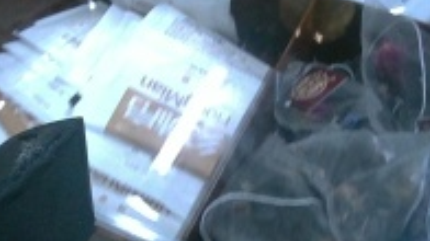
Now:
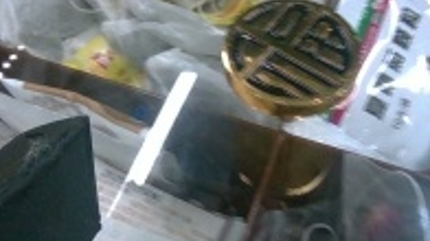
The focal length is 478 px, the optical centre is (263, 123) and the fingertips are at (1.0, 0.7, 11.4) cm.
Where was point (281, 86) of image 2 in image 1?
out of view
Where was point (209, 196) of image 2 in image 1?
[257, 49]
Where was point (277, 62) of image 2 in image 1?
out of view
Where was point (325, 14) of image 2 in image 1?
out of view
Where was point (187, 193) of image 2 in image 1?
[242, 44]
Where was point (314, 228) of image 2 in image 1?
[336, 67]
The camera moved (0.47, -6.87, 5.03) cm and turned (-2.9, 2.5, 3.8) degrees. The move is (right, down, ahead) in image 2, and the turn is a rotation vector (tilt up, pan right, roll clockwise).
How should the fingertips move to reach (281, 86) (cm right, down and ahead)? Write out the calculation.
In image 1: out of view, so can't triangulate
Estimated depth ~ 10.7 cm
Right of the camera = (x - centre x) * depth / focal length = (281 - 263) * 10.7 / 478 = 0.4 cm
Down from the camera = (y - centre y) * depth / focal length = (86 - 123) * 10.7 / 478 = -0.8 cm
From the fingertips = (right, down, depth) - fingertips = (0.4, -0.8, 10.7) - (1.0, 0.7, 11.4) = (-0.6, -1.5, -0.7) cm
Between the fingers? maybe
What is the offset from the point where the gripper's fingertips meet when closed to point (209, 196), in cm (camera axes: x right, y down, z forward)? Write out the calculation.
In image 1: (257, 49)
Lens distortion: small
With the camera's turn undone = (257, 49) rotated by (2.9, -2.5, -3.8) degrees = (230, 25)
Shift in y = 25 - 196 = -171 px
Pixels from centre = 25 - 123 = -98 px
Depth = (focal length * move down - pixels from centre * move ahead) / shift = (478 * (-6.87) - (-98) * 5.03) / (-171) = (-3283.86 - (-492.94)) / (-171) = -2790.92 / (-171) = 16.3 cm
Right of the camera = (x - centre x) * depth / focal length = (209 - 263) * 16.3 / 478 = -1.8 cm
Down from the camera = (y - centre y) * depth / focal length = (196 - 123) * 16.3 / 478 = 2.5 cm
From the fingertips = (right, down, depth) - fingertips = (-1.8, 2.5, 16.3) - (1.0, 0.7, 11.4) = (-2.8, 1.8, 4.9) cm
Between the fingers? no
